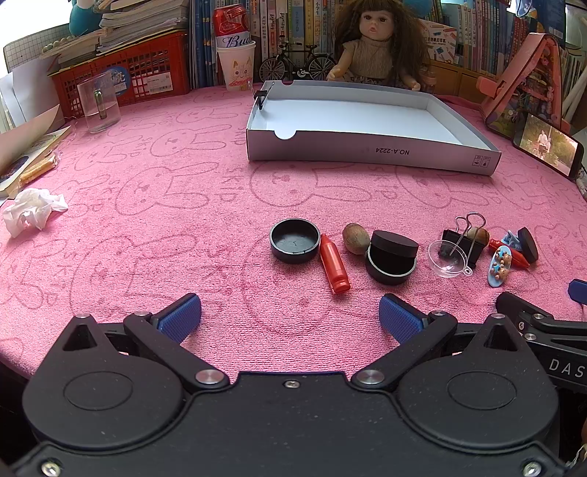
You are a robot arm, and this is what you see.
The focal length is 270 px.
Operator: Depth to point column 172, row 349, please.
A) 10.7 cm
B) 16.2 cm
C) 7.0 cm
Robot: C
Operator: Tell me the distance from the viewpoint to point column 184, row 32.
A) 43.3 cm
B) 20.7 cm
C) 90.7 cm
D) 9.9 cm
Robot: A
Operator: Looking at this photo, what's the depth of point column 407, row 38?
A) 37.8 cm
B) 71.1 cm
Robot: A
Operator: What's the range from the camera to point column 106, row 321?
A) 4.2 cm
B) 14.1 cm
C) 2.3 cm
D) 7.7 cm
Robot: B
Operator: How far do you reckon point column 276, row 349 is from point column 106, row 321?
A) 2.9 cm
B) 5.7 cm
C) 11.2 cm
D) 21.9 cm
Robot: C
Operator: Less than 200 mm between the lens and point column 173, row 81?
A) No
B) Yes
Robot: A
